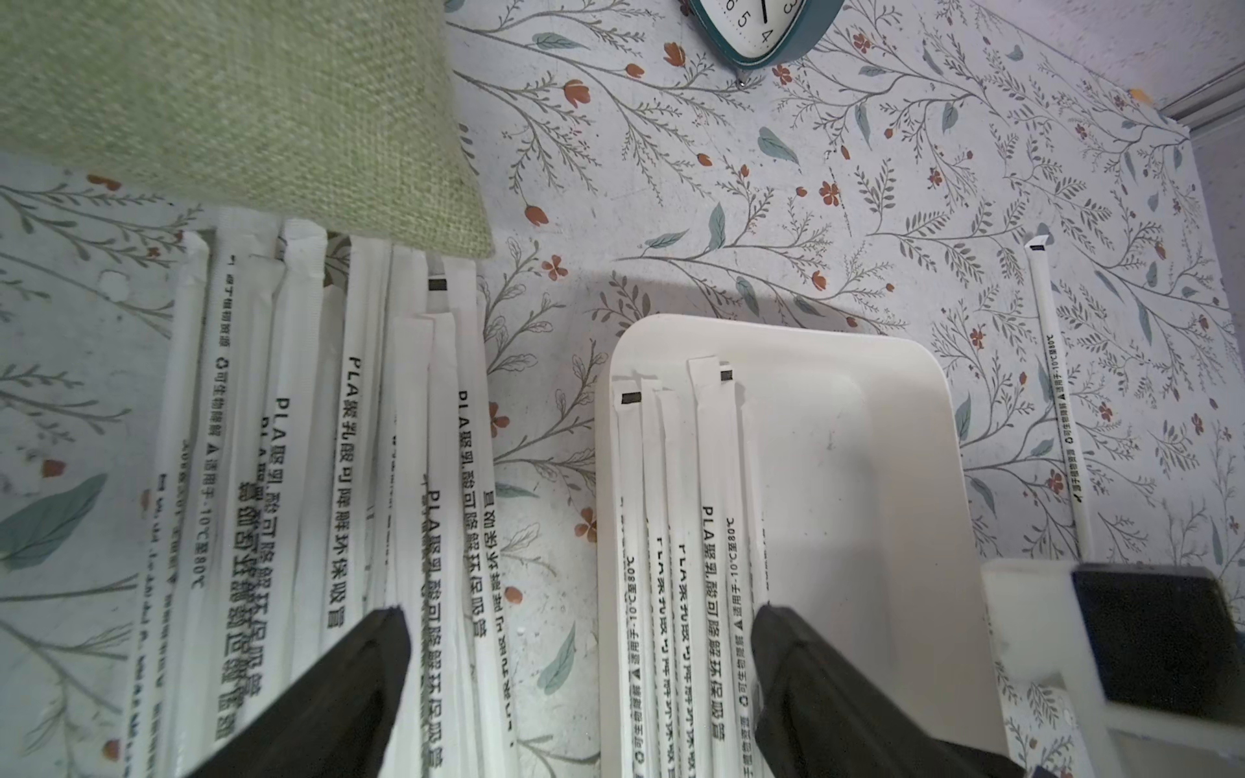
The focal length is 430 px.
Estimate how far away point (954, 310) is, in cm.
29.3
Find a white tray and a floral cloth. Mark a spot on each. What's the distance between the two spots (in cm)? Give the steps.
White tray: pixel (875, 568), depth: about 22.9 cm
Floral cloth: pixel (832, 192), depth: about 27.5 cm
Difference in the image plane: about 20.5 cm
Depth difference = 27.5 - 22.9 = 4.6 cm
Straight-line distance = sqrt(difference in the image plane^2 + depth difference^2) = sqrt(20.5^2 + 4.6^2) = 21.0 cm
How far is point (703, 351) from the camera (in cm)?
20.8
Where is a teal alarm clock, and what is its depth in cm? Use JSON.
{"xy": [758, 30], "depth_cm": 24.2}
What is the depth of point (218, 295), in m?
0.163
